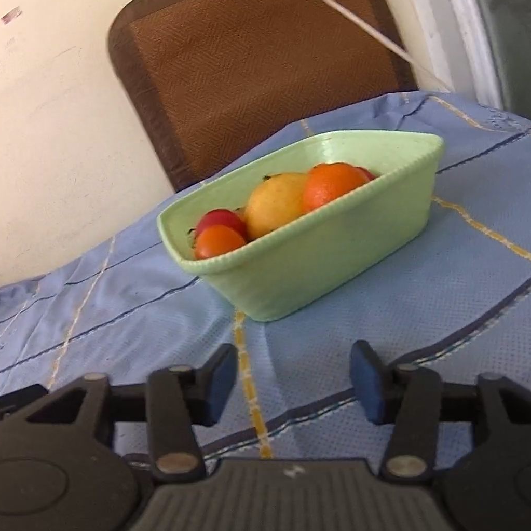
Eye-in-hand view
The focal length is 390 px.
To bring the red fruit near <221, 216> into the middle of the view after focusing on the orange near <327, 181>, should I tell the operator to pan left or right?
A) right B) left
B
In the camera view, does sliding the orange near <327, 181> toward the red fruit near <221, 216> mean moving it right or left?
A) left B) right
A
